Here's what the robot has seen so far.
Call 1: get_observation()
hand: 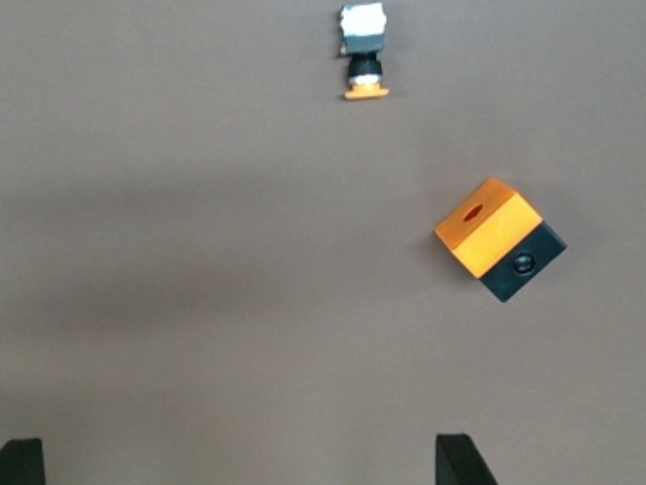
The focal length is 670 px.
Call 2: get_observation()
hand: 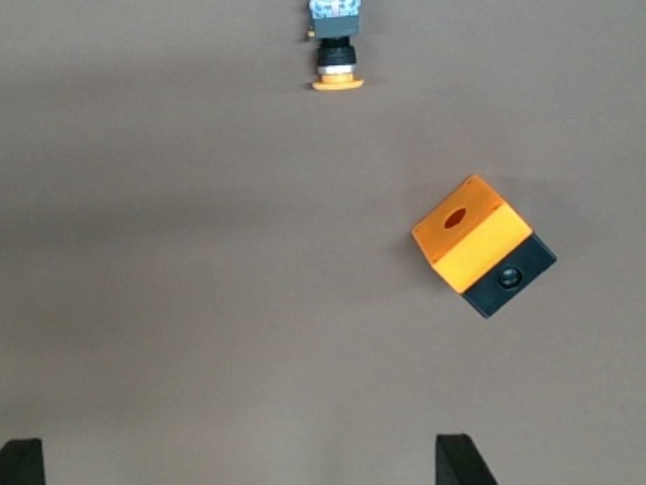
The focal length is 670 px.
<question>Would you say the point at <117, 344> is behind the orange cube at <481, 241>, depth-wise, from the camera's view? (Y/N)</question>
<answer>Y.</answer>
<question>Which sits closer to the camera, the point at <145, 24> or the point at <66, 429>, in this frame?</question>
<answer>The point at <145, 24>.</answer>
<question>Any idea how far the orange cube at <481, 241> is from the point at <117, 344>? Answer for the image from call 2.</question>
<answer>~322 mm.</answer>
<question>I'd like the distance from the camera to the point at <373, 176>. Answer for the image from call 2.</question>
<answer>~542 mm.</answer>
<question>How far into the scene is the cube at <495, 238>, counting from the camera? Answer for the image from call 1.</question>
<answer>~546 mm.</answer>
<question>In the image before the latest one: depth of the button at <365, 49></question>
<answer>~548 mm.</answer>
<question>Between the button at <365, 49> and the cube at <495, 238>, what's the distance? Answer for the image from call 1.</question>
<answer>~188 mm.</answer>
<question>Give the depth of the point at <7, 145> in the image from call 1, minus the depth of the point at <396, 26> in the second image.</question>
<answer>86 mm.</answer>
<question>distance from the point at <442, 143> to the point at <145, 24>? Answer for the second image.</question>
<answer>~248 mm.</answer>
